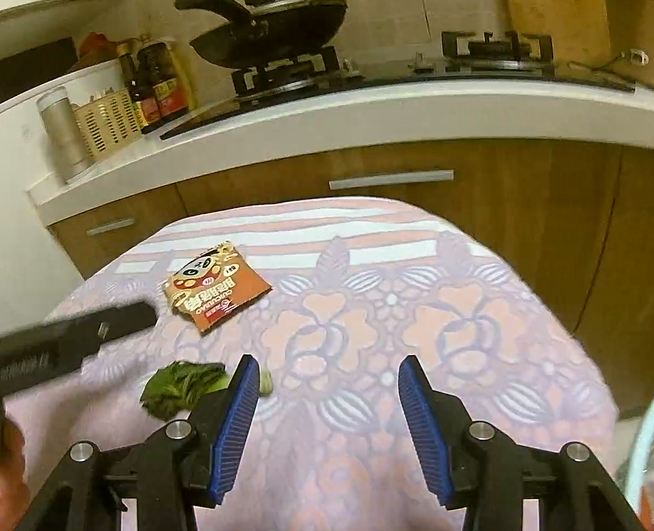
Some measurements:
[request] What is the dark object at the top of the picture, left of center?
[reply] A frying pan or wok
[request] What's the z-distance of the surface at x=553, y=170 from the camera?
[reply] about 32.1 cm
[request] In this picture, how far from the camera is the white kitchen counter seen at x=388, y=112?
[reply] about 32.4 cm
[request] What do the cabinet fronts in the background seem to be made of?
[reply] They seem to be made of brown wood or a wood-look material.
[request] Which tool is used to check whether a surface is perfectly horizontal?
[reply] A spirit level
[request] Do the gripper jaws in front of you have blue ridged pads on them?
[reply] Yes, both jaws have blue ridged pads.
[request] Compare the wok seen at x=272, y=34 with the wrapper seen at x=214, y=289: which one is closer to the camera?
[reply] the wrapper
